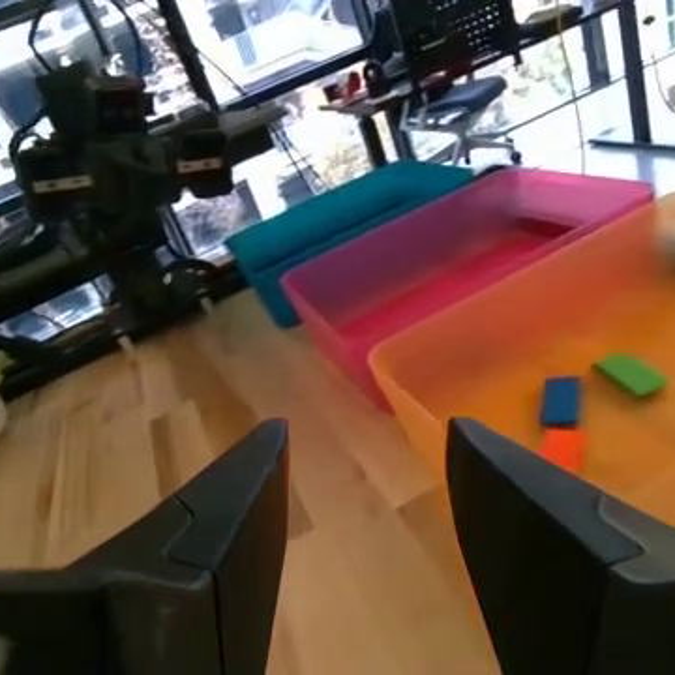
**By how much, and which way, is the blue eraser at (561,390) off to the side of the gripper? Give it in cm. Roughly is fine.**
The horizontal offset in the image from the tool tip to the blue eraser at (561,390) is 14 cm to the right.

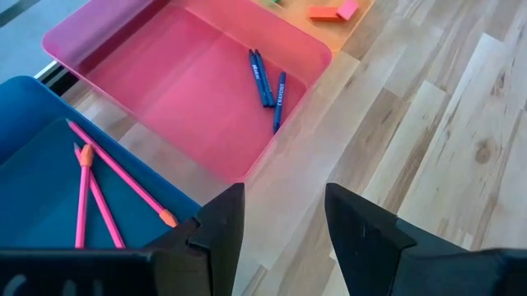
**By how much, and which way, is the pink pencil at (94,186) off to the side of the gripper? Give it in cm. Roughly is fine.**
The horizontal offset in the image from the tool tip to the pink pencil at (94,186) is 19 cm to the left.

